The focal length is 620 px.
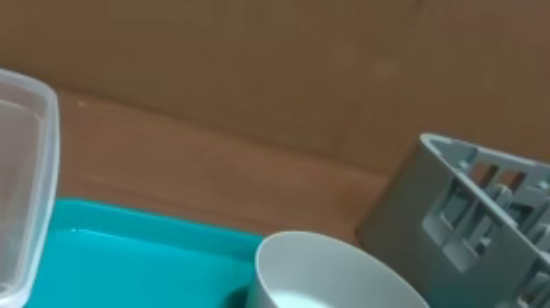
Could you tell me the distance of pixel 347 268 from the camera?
1.392ft

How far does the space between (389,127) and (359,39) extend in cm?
11.0

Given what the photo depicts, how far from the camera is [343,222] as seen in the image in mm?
577

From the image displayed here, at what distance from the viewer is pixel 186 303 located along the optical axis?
37.8cm

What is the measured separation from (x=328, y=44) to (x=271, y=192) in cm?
16.2

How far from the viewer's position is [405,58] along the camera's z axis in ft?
2.16

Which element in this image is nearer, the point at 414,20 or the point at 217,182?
the point at 217,182

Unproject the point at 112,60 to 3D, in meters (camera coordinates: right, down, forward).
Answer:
(-0.155, -0.089, 0.583)

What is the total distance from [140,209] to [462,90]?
393 millimetres

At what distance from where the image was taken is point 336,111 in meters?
0.67

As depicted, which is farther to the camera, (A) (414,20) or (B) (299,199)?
(A) (414,20)

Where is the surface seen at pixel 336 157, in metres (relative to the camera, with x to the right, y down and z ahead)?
(0.064, 0.005, 0.698)

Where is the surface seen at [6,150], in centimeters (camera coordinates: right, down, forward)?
(-14.6, -0.3, 32.2)

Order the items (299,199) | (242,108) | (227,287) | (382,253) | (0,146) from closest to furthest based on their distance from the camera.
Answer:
(0,146) < (227,287) < (382,253) < (299,199) < (242,108)

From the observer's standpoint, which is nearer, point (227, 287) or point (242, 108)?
point (227, 287)

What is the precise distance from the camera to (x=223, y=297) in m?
0.40

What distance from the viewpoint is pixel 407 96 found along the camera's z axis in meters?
0.68

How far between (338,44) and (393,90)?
0.273 feet

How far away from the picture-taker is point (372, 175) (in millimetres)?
712

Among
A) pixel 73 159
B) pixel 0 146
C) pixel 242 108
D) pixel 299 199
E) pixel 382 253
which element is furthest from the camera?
pixel 242 108

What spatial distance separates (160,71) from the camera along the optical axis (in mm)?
600

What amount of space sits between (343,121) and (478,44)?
15.0cm

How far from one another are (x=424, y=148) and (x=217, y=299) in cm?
22.4
